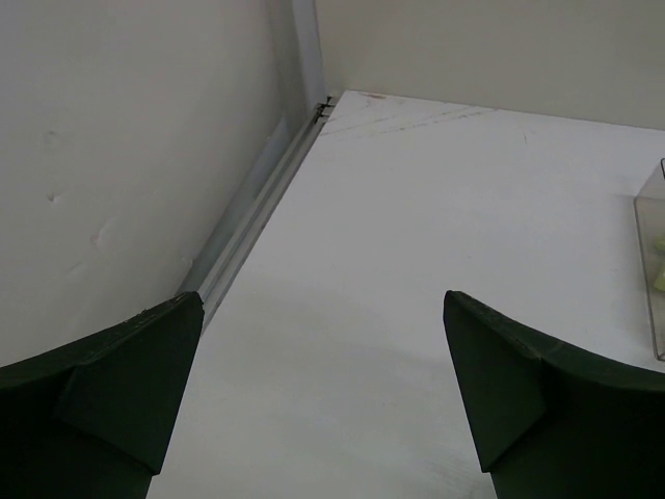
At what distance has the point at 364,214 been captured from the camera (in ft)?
1.668

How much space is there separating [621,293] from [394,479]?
29.9 centimetres

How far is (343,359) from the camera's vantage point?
15.58 inches

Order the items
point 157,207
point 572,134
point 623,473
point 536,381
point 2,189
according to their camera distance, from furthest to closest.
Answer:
point 572,134, point 157,207, point 2,189, point 536,381, point 623,473

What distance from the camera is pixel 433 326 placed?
1.341 ft

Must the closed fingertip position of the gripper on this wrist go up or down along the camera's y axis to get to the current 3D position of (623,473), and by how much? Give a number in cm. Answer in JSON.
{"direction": "down", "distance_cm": 1.7}

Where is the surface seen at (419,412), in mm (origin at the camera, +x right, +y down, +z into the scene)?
(74, 139, 360)

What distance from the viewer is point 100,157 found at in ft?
1.193

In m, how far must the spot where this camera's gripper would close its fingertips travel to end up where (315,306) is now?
0.288

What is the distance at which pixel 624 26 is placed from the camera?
48.5 cm

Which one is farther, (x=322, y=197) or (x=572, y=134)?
(x=572, y=134)

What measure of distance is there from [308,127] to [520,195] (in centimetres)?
34.7

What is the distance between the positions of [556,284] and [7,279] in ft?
1.639

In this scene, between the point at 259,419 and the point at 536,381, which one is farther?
the point at 259,419

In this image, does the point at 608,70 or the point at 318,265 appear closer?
the point at 318,265

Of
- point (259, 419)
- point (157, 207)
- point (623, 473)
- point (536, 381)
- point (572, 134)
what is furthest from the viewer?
point (572, 134)

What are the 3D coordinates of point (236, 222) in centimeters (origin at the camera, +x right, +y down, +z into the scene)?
(-15.8, -5.1, 64.9)

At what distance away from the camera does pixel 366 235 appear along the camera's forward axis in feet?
1.601

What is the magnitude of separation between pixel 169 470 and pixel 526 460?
347mm

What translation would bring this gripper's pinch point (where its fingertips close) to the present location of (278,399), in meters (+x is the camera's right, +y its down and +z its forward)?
(-0.046, 0.117, 0.226)

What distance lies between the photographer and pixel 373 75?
64.7cm

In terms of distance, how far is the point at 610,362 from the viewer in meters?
0.079

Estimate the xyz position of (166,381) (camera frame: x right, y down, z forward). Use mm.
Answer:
(-50, 37, 120)

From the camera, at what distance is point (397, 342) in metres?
0.401

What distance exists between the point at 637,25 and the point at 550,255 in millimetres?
300

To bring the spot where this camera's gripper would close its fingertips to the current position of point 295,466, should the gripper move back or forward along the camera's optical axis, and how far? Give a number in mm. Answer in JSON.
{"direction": "forward", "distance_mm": 191}

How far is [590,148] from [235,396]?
0.552 meters
